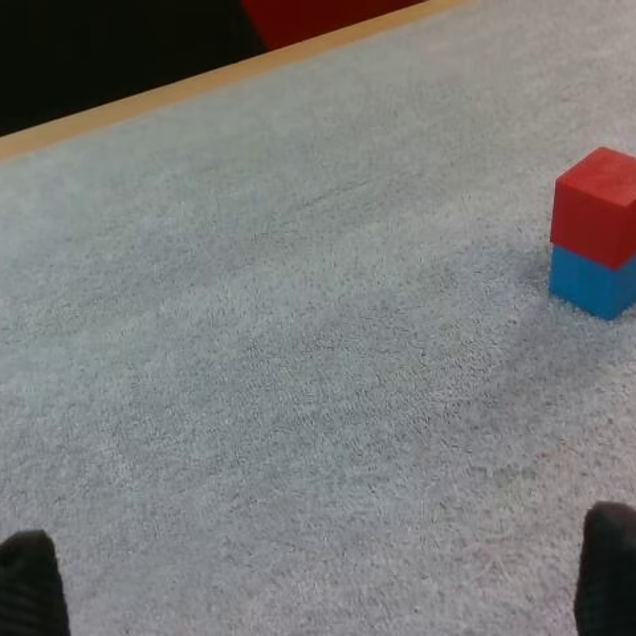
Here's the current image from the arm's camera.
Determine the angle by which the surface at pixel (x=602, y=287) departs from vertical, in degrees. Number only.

4

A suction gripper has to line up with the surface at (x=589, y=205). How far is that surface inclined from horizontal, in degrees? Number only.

90

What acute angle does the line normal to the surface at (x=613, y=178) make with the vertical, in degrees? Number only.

2

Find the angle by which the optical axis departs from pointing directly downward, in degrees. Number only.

48

